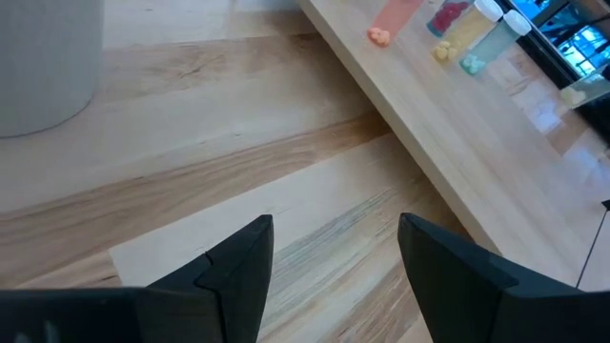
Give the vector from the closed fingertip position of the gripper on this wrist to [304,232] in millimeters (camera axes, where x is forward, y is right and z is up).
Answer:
(100, -12, -21)

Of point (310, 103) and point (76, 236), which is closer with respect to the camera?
point (76, 236)

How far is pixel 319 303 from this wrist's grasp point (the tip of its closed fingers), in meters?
0.10

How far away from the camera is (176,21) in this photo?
0.815 feet

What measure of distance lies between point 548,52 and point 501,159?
48.3 cm

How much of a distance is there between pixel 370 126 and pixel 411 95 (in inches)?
1.86

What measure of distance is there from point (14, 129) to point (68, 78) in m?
0.04

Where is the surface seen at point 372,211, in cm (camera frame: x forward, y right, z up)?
(24.3, 5.1, -2.9)

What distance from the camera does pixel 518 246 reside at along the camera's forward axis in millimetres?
225

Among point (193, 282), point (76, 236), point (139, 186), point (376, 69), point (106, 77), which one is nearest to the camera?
point (193, 282)

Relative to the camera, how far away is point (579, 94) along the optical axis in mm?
549

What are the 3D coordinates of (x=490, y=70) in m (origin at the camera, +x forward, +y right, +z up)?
(0.473, 0.282, 0.160)

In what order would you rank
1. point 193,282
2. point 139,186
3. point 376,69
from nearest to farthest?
point 193,282 → point 139,186 → point 376,69

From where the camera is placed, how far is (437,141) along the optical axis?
0.24 m

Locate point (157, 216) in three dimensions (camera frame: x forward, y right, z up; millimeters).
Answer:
(174, -85, -24)

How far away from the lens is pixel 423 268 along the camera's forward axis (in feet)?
0.29

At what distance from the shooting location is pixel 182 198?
185mm

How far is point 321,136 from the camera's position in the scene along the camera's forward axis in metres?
0.26

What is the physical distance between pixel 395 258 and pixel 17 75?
239 mm

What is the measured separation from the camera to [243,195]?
20.3 cm

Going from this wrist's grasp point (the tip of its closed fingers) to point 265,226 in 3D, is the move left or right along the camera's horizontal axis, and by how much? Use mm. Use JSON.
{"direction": "left", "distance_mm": 23}

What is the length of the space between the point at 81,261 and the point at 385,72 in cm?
24.3

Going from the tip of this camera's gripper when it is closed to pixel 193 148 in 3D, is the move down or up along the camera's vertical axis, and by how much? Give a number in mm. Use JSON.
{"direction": "up", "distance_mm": 36}

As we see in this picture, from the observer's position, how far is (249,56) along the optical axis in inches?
10.44

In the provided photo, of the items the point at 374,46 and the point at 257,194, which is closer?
the point at 257,194

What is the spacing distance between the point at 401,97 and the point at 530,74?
450 mm

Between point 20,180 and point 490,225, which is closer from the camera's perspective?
point 20,180
